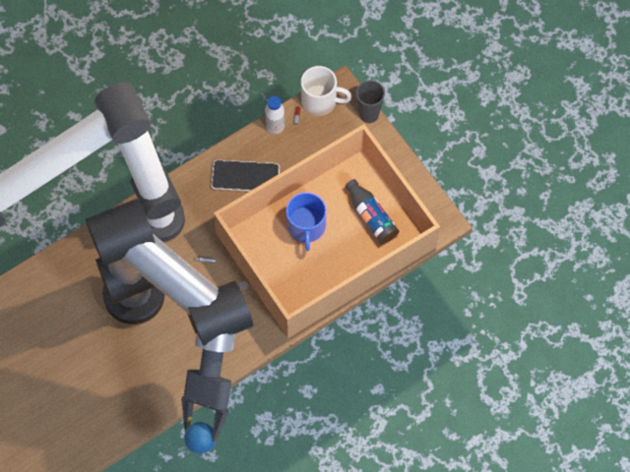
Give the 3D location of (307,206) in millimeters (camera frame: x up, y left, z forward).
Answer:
(66, 17, 4284)

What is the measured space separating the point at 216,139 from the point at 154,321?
3.697 feet

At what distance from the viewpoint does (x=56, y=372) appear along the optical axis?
4139 mm

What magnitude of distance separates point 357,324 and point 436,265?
27.1cm

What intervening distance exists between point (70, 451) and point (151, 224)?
21.39 inches

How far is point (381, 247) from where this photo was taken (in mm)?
4252

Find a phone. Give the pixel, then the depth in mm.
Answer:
(241, 175), 4314 mm

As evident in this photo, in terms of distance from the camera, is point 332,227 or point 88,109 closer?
point 332,227

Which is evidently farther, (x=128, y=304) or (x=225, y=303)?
(x=128, y=304)

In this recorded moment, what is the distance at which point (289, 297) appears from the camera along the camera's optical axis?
13.796 feet

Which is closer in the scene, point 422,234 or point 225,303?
point 225,303

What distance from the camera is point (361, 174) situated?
432.1 centimetres

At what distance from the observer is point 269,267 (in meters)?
4.23

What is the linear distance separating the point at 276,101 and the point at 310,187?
0.702 feet

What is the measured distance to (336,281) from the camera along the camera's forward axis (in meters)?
4.22

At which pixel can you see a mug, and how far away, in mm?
(320,91), 4402 mm

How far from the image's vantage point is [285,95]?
5.26 metres

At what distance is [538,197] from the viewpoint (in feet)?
16.89

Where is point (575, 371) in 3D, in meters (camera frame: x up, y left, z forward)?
(-0.357, -0.686, 4.955)
